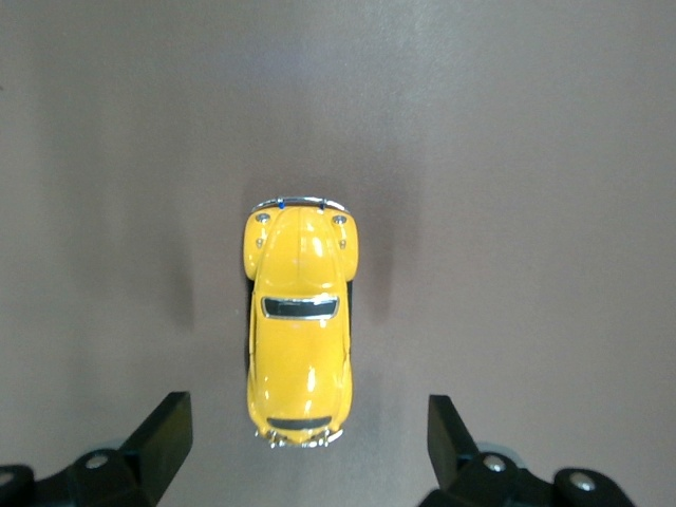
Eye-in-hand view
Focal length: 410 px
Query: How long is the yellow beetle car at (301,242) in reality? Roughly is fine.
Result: 10 cm
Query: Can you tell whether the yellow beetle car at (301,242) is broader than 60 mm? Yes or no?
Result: no
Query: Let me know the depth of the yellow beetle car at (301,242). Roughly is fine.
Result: 16 cm
